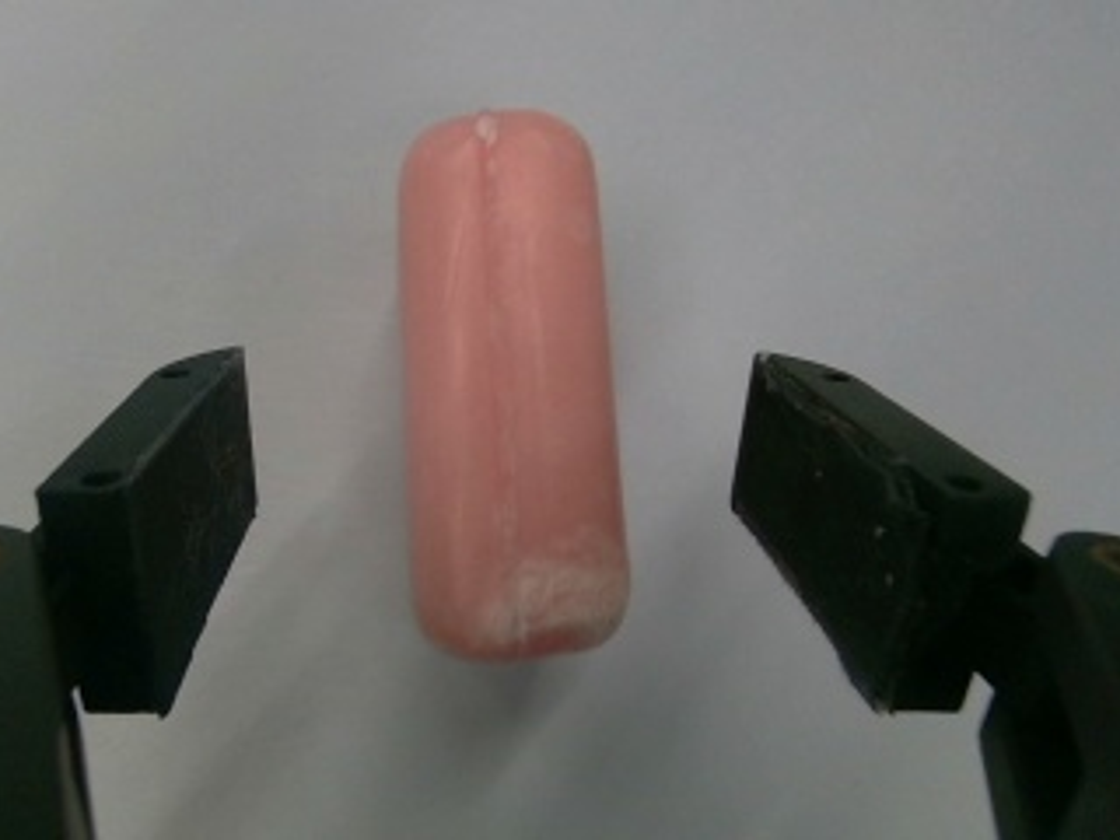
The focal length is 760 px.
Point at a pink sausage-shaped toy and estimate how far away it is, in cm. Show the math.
Position in the image: (512, 435)
Endpoints: (500, 113), (525, 654)
Size in pixels = sqrt((525 - 500)^2 + (654 - 113)^2) = 542 px
Real size ≈ 7.5 cm
Distance from the camera = focal length * real size / size in pixels = 760 * 7.5 / 542 = 10.5 cm
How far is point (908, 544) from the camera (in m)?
0.073
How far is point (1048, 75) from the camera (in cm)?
17.5
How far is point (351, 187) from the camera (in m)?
0.162
